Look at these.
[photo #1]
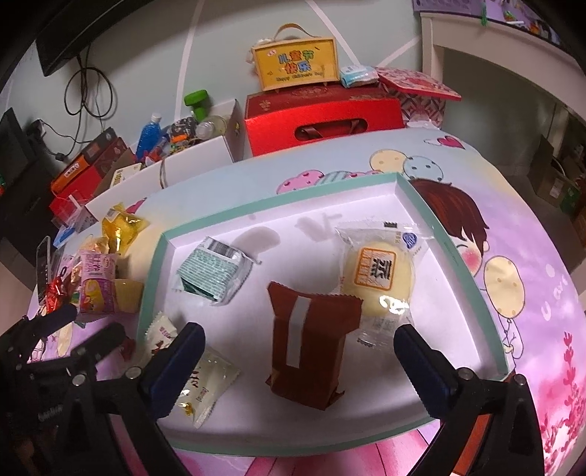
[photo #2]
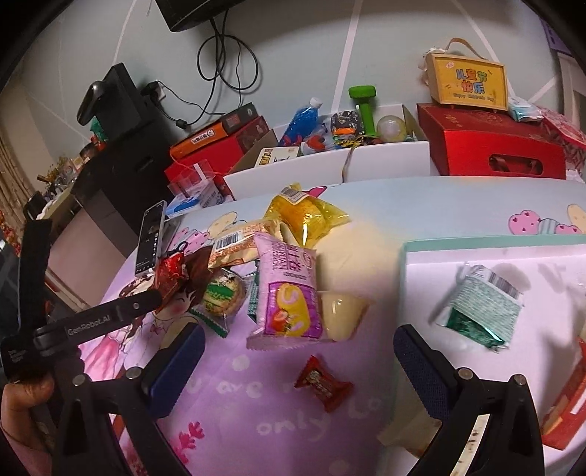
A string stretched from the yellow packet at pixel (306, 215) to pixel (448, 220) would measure 172 millimetres.
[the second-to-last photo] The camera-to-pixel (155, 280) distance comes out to 217 millimetres.
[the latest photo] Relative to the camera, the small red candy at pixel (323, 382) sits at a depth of 143 millimetres.
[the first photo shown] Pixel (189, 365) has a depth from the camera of 80 millimetres.
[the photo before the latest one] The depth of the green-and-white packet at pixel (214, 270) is 195 millimetres.
